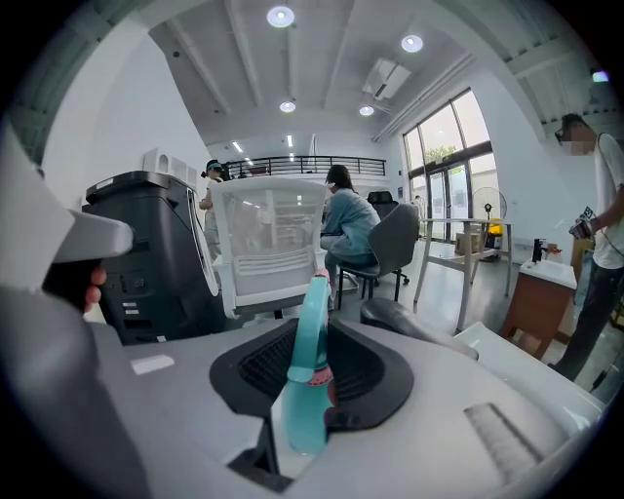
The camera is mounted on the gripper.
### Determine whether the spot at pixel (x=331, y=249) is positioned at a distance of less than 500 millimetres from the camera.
No.

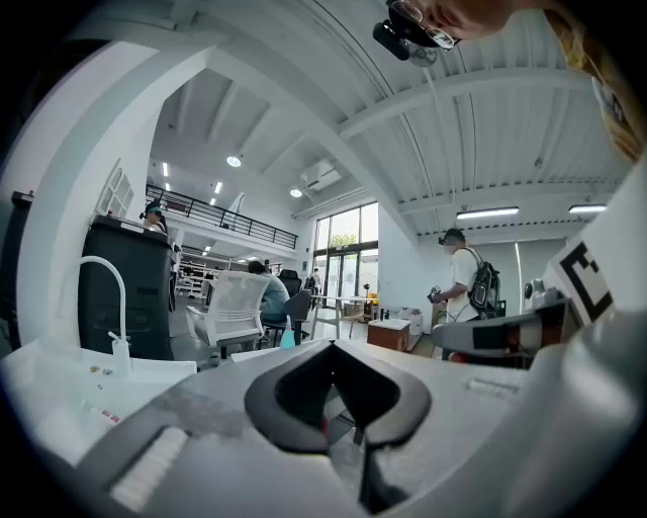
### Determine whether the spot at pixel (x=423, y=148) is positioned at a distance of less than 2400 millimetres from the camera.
Yes.

